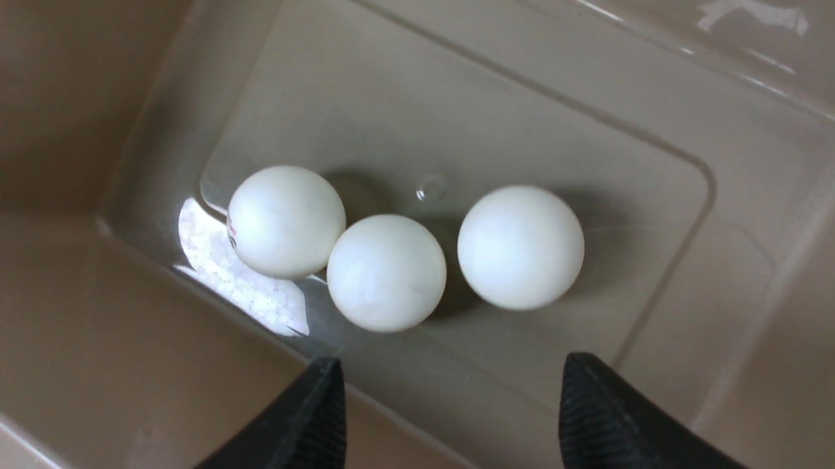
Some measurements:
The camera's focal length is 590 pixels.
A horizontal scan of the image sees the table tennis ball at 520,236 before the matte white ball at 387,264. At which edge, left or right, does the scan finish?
left
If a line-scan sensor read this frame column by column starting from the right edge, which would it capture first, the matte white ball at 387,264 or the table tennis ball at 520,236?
the table tennis ball
